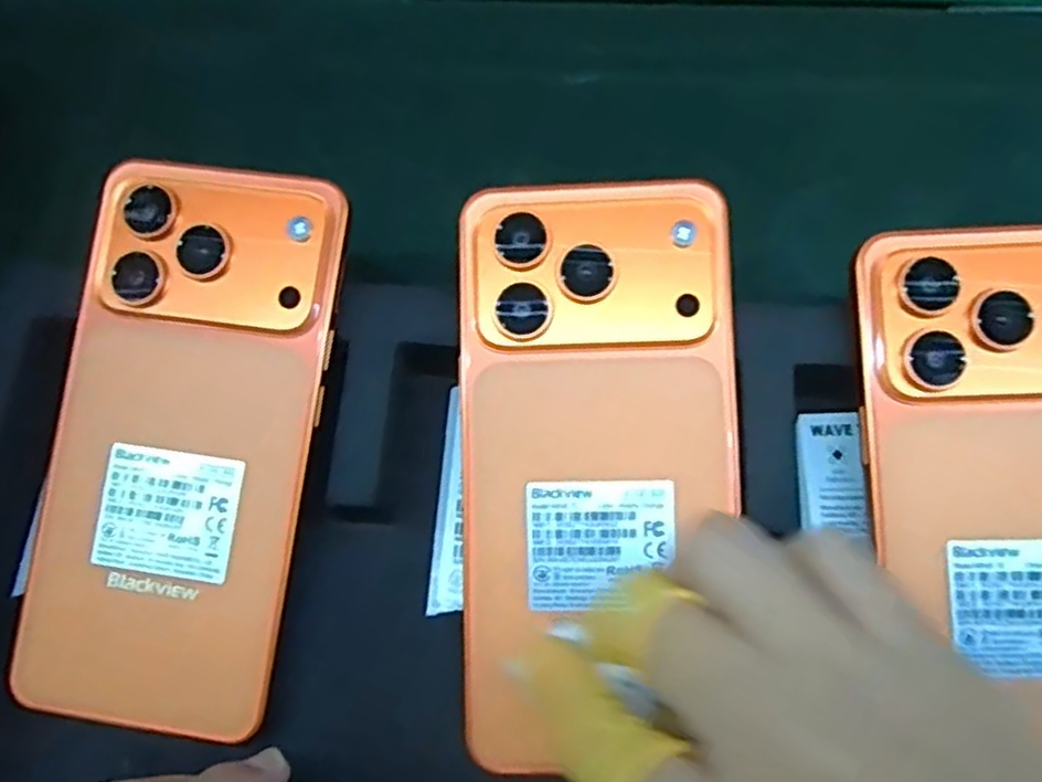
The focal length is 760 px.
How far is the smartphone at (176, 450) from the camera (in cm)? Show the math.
Edge pixels: (231, 171), (128, 727)
Physical span across the view ≈ 16.2 cm
Span in the image = √((231 − 128)² + (727 − 171)²) = 565 px
Distance from the camera = focal length × physical span ÷ span in the image = 760 × 16.2 ÷ 565 = 21.8 cm
